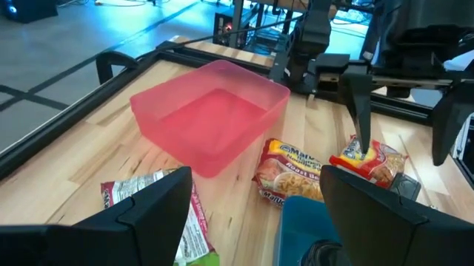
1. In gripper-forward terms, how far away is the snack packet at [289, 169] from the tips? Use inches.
8.3 in
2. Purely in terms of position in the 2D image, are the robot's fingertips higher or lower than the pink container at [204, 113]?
lower
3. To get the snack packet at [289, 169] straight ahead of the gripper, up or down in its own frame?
down
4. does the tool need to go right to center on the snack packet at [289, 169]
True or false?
true
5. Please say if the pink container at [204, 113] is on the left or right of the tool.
left
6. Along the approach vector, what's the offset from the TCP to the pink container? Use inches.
15.2 in
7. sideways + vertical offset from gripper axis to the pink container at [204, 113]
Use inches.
3.2 in to the left / 2.8 in down
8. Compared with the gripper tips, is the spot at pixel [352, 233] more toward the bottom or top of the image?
bottom
